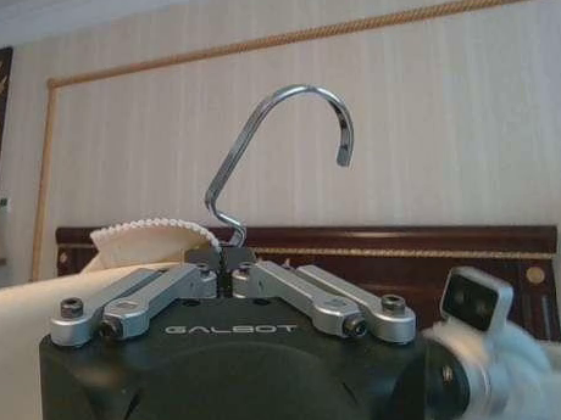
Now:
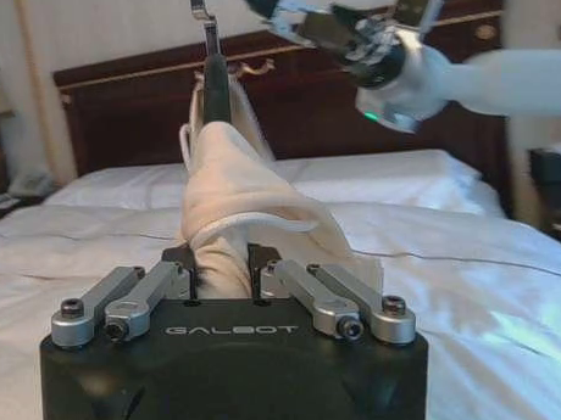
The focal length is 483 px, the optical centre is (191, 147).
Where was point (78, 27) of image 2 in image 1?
[96, 187]
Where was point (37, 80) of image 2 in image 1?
[40, 232]
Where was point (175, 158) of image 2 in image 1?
hidden
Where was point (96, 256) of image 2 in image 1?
out of view
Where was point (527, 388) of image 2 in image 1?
out of view
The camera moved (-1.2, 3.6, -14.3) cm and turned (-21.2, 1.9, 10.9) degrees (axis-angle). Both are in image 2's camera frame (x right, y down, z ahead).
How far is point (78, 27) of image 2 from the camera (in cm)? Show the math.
Same point in image 1: (96, 187)
Lens distortion: small
Without the rotation = (96, 187) rotated by (21.2, -1.9, -10.9) degrees = (68, 25)
Parallax in x = 68 − 78 = -10 px
Pixels from centre = 68 − 191 = -123 px
Depth = (focal length × move right − pixels from centre × move ahead) / parallax = (483 × (-1.2) − (-123) × (-14.3)) / (-10) = (-579.6 − 1758.9) / (-10) = -2338.5 / (-10) = 233.8 cm
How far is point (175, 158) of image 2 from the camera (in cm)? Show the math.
Same point in image 1: hidden, so can't triangulate
Depth ≈ 222.4 cm
